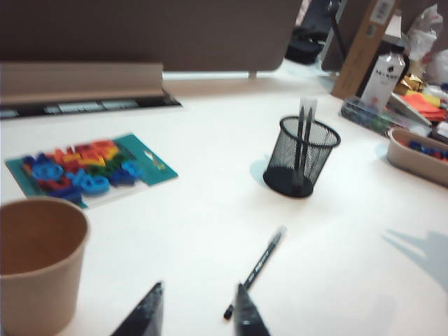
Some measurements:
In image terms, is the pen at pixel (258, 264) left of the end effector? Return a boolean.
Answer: false
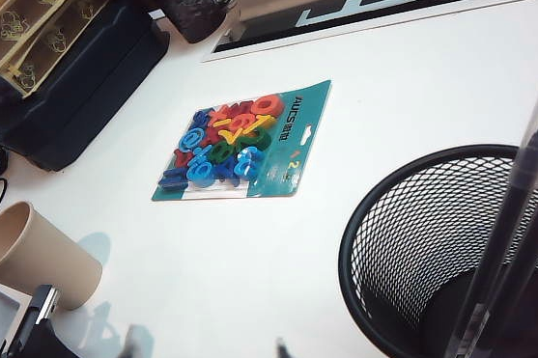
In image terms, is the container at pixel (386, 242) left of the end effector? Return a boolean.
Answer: false
